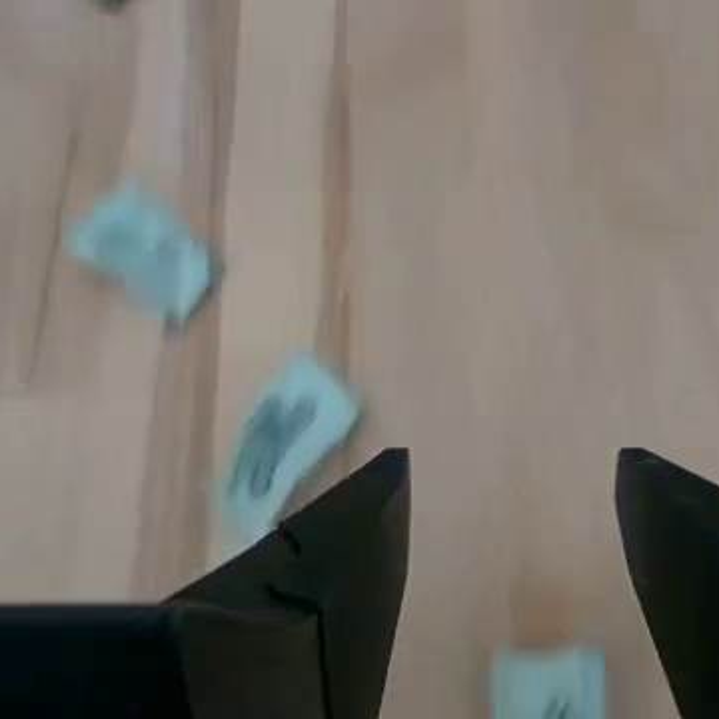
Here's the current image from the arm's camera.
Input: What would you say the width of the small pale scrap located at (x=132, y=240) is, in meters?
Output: about 0.032 m
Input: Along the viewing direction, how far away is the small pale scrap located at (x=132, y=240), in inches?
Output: about 9.3 in
